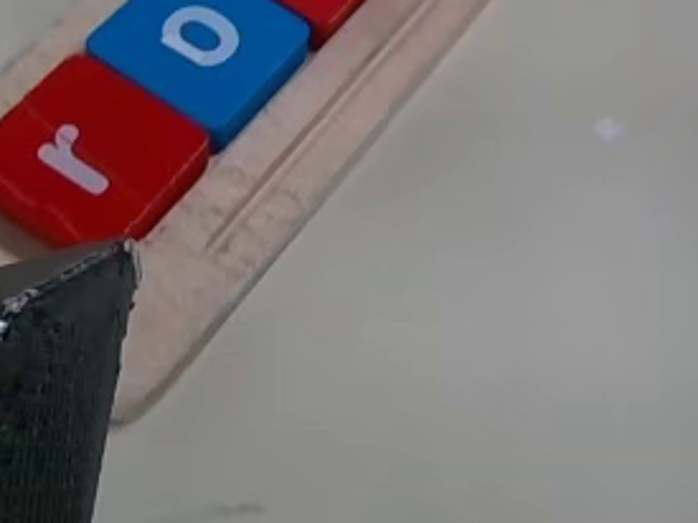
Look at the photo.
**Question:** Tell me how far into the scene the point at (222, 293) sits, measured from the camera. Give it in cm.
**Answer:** Around 16.8 centimetres.

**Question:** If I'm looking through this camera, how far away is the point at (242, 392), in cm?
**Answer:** Around 16.3 centimetres.

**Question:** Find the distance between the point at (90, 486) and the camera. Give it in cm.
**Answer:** Around 9.1 centimetres.

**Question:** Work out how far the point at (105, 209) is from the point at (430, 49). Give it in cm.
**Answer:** Around 7.2 centimetres.

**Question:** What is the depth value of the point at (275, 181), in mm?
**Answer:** Around 179 millimetres.

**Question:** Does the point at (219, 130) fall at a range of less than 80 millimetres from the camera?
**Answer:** No.

